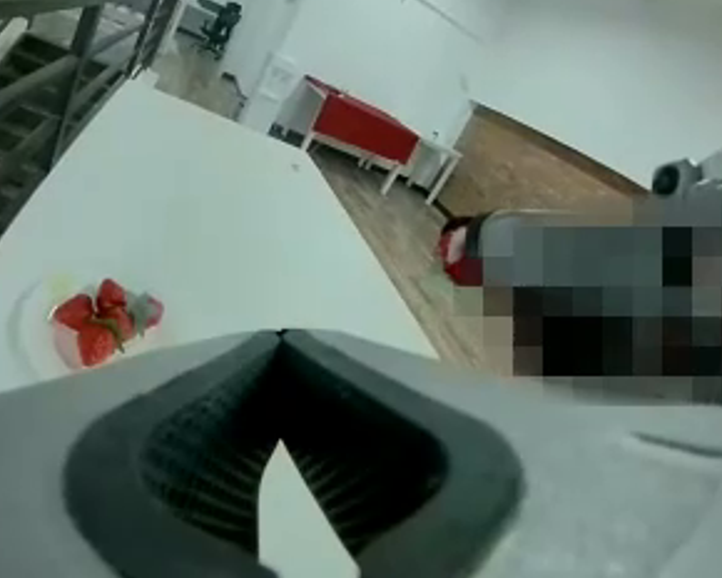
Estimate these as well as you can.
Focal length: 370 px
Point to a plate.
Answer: (38, 327)
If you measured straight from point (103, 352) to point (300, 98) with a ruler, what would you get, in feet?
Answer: About 13.2ft.
